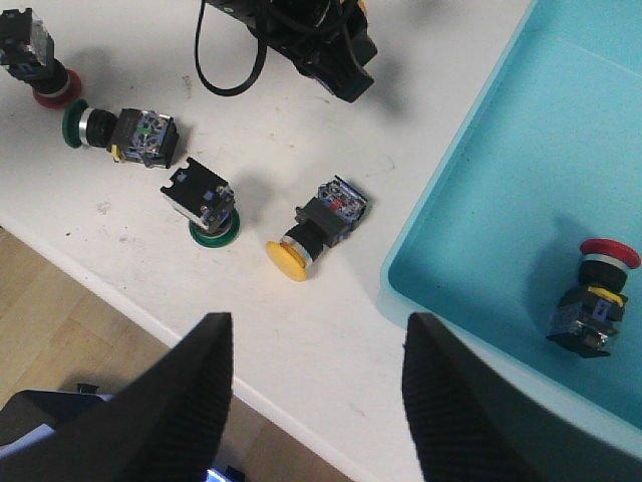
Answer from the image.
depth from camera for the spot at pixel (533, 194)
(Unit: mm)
about 393 mm
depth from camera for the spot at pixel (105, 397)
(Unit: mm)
about 1012 mm
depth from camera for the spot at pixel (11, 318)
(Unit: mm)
about 1110 mm
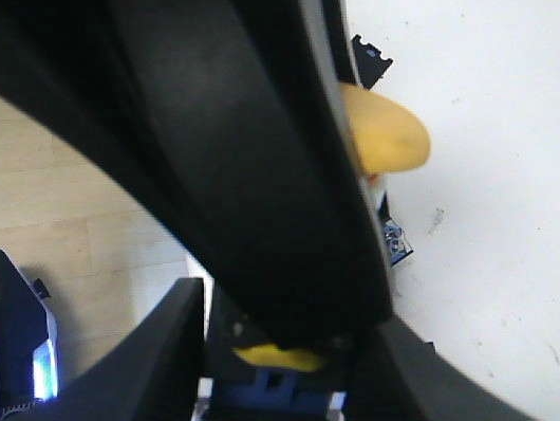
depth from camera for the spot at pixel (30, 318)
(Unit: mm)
about 890 mm
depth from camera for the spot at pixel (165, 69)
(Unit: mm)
about 63 mm
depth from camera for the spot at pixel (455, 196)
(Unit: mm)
about 396 mm
